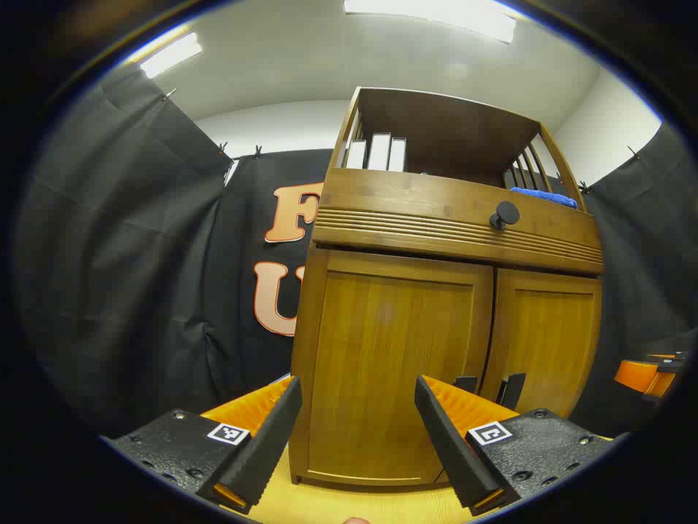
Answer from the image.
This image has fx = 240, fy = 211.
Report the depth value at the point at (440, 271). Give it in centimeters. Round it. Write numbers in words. thirty-one centimetres
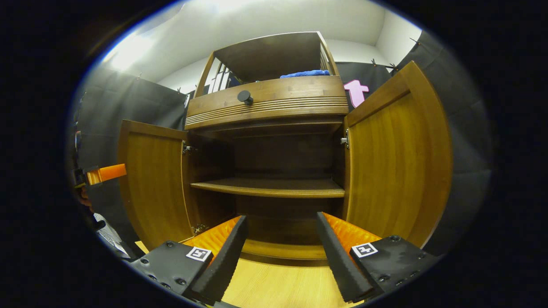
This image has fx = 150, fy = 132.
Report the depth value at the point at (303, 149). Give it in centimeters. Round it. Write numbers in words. seventy-nine centimetres
